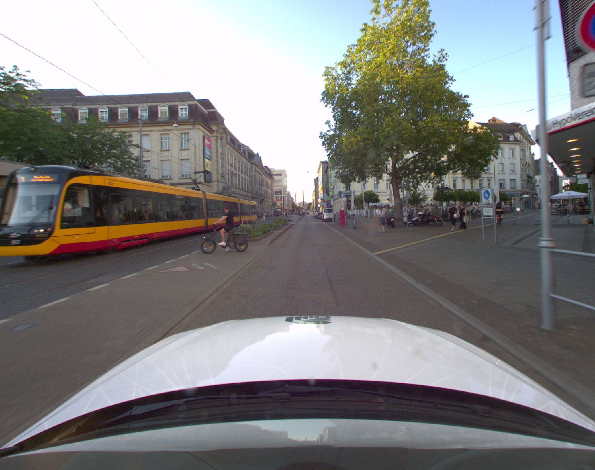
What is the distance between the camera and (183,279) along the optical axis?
676 cm

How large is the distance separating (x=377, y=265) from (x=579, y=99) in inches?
229

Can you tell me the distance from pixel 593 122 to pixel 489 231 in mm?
11733

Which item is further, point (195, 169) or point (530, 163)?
point (195, 169)

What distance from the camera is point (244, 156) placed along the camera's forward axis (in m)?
73.9

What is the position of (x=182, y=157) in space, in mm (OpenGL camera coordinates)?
(-19217, 12875, -46258)

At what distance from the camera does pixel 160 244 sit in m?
15.9

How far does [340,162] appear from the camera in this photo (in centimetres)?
2518

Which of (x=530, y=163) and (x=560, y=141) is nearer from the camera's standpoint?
(x=530, y=163)

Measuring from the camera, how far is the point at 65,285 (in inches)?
264

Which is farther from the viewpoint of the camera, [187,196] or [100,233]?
[187,196]

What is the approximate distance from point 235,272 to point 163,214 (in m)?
10.8

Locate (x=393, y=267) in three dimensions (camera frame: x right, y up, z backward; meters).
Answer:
(2.64, -0.85, -7.62)

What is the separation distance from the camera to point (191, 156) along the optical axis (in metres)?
46.1

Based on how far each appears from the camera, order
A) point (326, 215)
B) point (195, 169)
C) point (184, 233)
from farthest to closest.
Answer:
1. point (195, 169)
2. point (326, 215)
3. point (184, 233)

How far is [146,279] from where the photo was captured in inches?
271

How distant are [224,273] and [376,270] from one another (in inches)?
156

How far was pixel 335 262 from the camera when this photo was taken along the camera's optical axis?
847cm

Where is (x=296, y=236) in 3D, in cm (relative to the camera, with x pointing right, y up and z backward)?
(-7, -7, -1798)

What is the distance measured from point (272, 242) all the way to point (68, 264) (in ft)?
26.8

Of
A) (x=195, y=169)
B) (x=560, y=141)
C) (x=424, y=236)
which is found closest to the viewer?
(x=560, y=141)

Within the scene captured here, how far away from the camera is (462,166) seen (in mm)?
23043

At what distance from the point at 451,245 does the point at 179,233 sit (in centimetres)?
1500
